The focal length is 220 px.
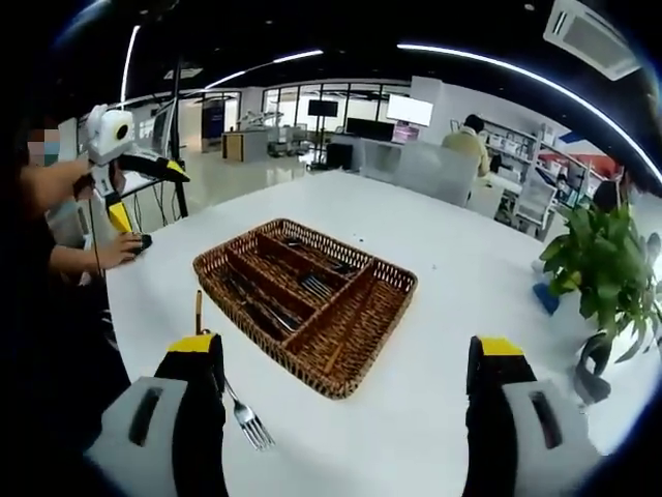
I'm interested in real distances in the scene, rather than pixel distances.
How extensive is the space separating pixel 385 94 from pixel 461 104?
2025 millimetres

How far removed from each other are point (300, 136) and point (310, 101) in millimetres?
2010

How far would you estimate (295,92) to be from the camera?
5223 mm

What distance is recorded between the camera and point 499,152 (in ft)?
10.932

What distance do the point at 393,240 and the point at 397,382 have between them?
415mm

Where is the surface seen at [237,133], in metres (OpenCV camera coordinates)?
(-2.508, -2.574, 4.287)

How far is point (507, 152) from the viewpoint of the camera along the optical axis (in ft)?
10.532

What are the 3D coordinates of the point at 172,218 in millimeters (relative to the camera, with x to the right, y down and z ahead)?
(-2211, -291, 2180)

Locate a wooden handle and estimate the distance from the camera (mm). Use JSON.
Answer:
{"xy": [199, 309], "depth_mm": 313}

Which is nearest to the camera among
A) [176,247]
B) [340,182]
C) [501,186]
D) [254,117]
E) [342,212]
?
[176,247]

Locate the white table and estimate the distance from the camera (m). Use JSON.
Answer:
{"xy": [434, 238], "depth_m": 0.683}

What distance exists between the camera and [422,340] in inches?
12.95

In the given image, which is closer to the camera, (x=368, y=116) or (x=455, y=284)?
(x=455, y=284)

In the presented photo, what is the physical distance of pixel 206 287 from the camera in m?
0.332

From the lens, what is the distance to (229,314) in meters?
0.308

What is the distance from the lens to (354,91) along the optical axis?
4891 millimetres

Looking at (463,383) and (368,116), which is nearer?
(463,383)

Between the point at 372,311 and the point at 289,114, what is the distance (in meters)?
6.576

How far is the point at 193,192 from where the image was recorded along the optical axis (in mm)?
2975

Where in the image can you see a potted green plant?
(598, 267)

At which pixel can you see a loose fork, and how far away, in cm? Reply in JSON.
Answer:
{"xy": [246, 416], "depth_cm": 18.1}

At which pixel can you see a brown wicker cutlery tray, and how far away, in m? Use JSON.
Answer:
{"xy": [385, 278], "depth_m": 0.425}
